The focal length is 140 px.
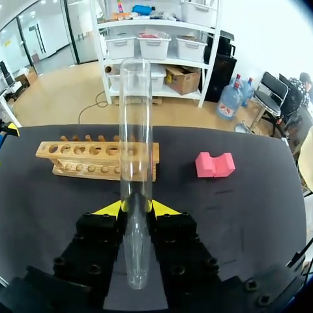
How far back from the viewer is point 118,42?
894 millimetres

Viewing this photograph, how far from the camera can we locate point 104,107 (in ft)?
5.063

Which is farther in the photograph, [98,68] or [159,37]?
[98,68]

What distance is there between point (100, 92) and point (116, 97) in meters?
0.357

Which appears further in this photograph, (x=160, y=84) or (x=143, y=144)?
(x=160, y=84)

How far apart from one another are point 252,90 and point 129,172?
218.4 cm

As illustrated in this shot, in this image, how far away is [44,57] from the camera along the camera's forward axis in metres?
2.143

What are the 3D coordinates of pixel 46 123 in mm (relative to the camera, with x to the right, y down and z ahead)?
(-1475, -443, 1393)

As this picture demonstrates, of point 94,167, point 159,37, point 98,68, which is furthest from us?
point 98,68

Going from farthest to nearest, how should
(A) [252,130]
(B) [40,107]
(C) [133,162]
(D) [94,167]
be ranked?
(B) [40,107]
(A) [252,130]
(D) [94,167]
(C) [133,162]

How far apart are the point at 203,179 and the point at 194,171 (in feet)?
0.087

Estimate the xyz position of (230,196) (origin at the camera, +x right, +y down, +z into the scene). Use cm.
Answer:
(17.0, 9.0, 27.3)

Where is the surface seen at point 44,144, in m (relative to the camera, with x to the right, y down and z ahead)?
(-0.225, -0.023, 0.209)

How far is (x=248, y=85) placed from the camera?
4.716 feet

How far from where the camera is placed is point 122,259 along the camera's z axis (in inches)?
7.48

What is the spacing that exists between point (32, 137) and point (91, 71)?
102.43 inches

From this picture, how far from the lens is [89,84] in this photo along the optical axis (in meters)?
1.857

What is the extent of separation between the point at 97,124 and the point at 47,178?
202mm

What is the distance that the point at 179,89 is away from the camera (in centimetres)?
142.5

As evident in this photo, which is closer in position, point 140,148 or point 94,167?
point 140,148

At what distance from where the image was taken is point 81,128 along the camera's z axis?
1.128 ft

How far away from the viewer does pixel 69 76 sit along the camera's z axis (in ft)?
6.790

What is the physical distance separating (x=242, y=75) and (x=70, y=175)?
2336mm
